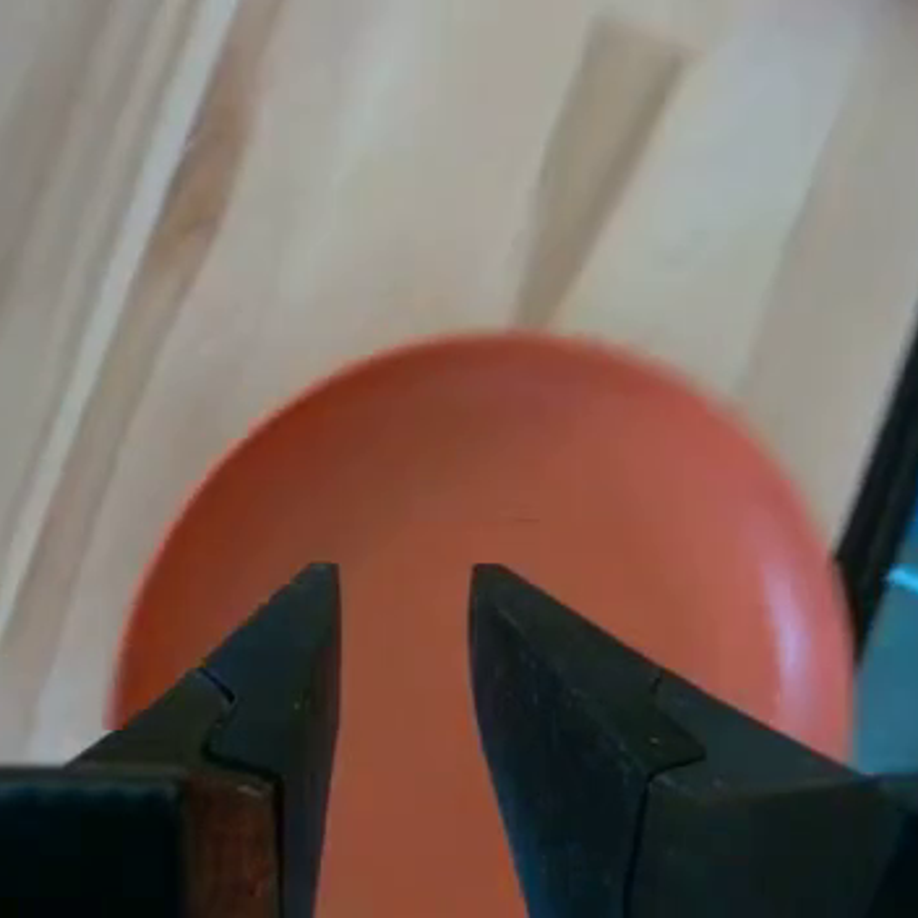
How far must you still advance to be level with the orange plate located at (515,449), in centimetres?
12.4 cm ahead.
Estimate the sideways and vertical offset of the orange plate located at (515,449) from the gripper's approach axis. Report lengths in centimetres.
It's 3.9 cm to the right and 2.3 cm down.
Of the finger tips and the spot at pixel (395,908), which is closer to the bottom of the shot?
The spot at pixel (395,908) is nearer the bottom of the shot than the finger tips.
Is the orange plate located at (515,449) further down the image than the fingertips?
No.
